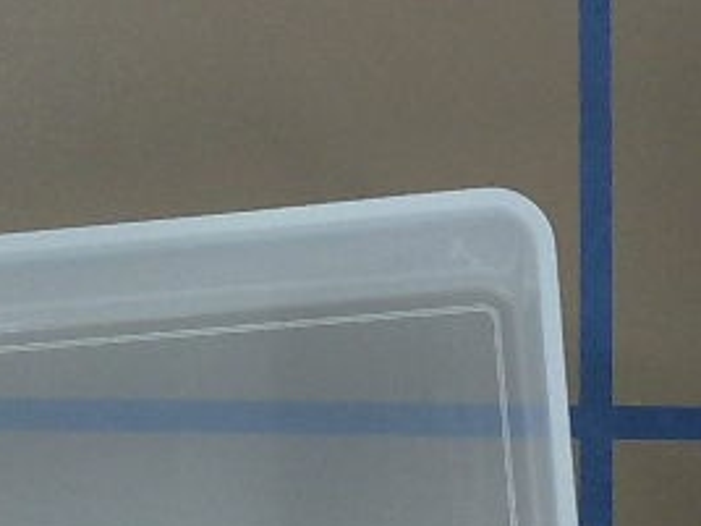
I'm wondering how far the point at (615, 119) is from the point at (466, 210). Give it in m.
0.118 m

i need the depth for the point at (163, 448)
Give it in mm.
382 mm

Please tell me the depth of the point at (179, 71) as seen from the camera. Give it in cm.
39.8 cm

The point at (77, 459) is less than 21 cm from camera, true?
no

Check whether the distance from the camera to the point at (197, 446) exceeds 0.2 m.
yes

